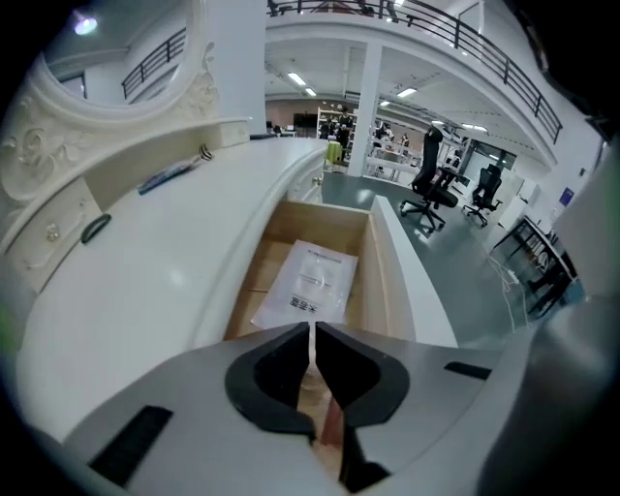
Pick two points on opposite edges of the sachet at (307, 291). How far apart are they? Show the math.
True span ≈ 10.8 cm
Endpoints: (273, 283), (346, 301)
Apparent span = √((346 − 273)² + (301 − 283)²) = 75 px
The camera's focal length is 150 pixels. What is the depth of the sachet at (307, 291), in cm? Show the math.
Distance = focal length × true span ÷ apparent span = 150 × 10.8 ÷ 75 = 21.6 cm
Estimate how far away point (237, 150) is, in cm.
31.0
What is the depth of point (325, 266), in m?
0.229
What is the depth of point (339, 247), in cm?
25.8
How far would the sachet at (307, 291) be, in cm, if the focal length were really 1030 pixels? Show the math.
Distance = focal length × true span ÷ apparent span = 1030 × 10.8 ÷ 75 = 148.3 cm
